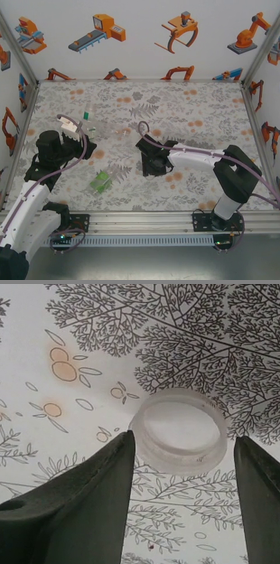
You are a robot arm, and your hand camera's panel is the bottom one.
<question>Assess if the white cap at (179, 429) is at a larger distance from the camera than the table at (276, 297). Format: JSON</question>
<answer>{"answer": true}</answer>
<question>Which is nearest the camera out of the point at (152, 562) and the point at (32, 423)? Format: JSON</question>
<answer>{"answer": "point at (32, 423)"}</answer>
<question>Could you figure out which of the point at (182, 407) and the point at (20, 451) is farther away? Format: JSON</question>
<answer>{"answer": "point at (20, 451)"}</answer>
<question>What is the distance between the camera and the point at (190, 500), in cm? Format: JSON</question>
<answer>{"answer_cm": 18.8}</answer>
<question>how far is it the table at (276, 297) to the white cap at (179, 429)
In cm, please. Format: JSON</question>
<answer>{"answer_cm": 6.9}</answer>
<question>Is the distance from the camera to the point at (95, 364) greater than the distance to the point at (55, 473)? Format: JSON</question>
<answer>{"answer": false}</answer>
